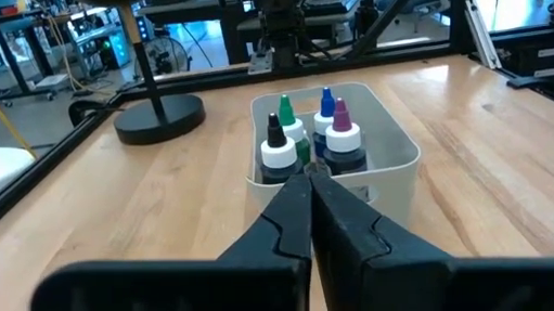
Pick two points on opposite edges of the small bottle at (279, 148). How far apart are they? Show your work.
Real size ≈ 2.7 cm
Edge pixels: (260, 148), (295, 148)
Size in pixels = 295 - 260 = 35 px
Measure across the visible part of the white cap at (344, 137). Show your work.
Real size ≈ 2.6 cm
Edge pixels: (326, 137), (360, 137)
Size in pixels = 360 - 326 = 34 px
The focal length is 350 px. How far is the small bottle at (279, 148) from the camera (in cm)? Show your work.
Distance from the camera = focal length * real size / size in pixels = 350 * 2.7 / 35 = 27.0 cm
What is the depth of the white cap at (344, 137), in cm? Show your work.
Distance from the camera = focal length * real size / size in pixels = 350 * 2.6 / 34 = 26.8 cm
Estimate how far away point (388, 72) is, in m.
0.703
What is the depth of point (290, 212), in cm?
7.7
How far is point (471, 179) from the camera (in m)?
0.367
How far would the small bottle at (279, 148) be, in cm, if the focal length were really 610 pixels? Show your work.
Distance from the camera = focal length * real size / size in pixels = 610 * 2.7 / 35 = 47.1 cm
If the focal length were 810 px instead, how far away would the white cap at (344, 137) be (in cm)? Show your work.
Distance from the camera = focal length * real size / size in pixels = 810 * 2.6 / 34 = 61.9 cm
